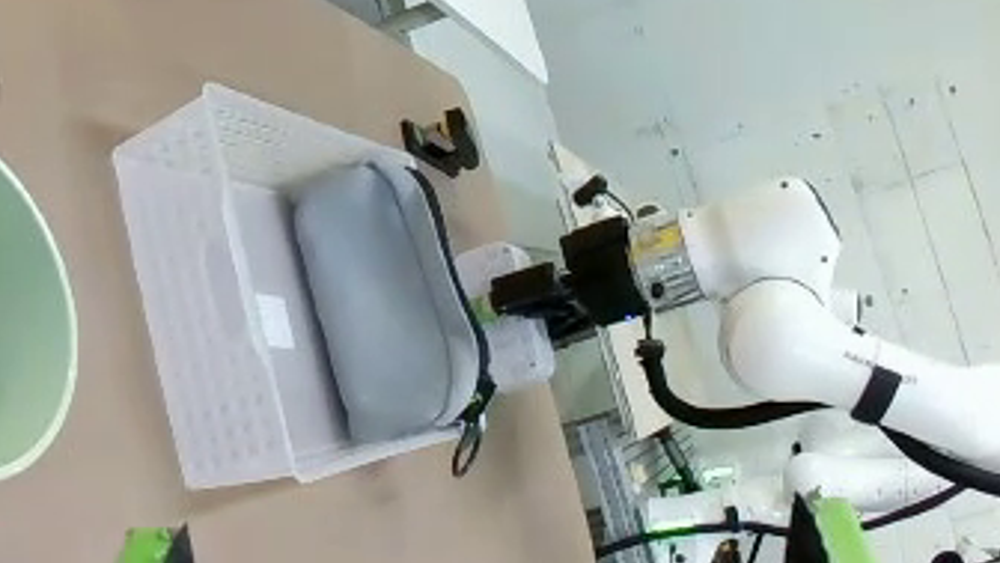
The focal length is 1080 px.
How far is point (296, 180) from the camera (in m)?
0.736
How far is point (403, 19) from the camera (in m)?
1.362
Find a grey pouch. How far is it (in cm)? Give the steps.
Location: (406, 344)
Edge pixels: (352, 167), (431, 430)
Apparent span = sqrt((431 - 352)^2 + (430 - 167)^2) = 275 px
Real span ≈ 18.0 cm
Depth = focal length * real span / apparent span = 1080 * 18.0 / 275 = 70.7 cm
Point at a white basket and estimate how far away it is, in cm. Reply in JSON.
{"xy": [209, 177], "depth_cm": 54.6}
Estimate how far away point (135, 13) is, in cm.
64.7
